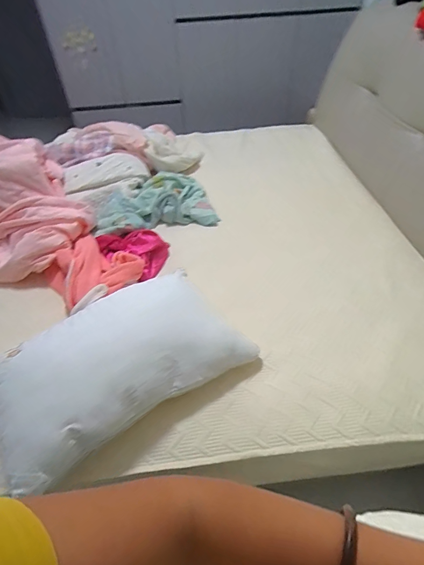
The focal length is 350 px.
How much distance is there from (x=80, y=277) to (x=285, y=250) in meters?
0.79

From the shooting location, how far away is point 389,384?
0.95 m

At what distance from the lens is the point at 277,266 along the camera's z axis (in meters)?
1.32

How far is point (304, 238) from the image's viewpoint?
1463 mm

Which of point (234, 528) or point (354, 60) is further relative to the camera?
point (354, 60)

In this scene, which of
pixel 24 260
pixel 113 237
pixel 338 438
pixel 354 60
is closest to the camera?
pixel 338 438

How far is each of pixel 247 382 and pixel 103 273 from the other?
2.017 feet

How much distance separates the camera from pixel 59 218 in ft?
4.34

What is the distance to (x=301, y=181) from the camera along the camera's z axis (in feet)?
5.90

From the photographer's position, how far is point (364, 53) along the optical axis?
6.085 ft

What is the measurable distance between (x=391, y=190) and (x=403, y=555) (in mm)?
1541

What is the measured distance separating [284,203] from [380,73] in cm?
81.5

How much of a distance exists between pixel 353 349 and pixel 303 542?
0.86 m

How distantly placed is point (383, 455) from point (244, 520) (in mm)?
800

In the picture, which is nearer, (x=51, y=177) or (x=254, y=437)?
(x=254, y=437)

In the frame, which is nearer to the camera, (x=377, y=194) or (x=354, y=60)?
(x=377, y=194)

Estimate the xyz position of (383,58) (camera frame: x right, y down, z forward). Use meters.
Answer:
(0.858, -1.116, 1.729)

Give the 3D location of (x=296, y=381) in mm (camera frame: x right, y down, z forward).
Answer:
(235, 277, 967)

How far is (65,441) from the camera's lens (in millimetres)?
738

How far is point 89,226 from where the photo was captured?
139.2 centimetres

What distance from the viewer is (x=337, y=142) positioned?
195.8cm

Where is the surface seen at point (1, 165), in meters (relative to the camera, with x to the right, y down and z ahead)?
(-0.908, -0.506, 1.497)

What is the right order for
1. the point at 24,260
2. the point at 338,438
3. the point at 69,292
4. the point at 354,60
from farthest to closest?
the point at 354,60
the point at 24,260
the point at 69,292
the point at 338,438
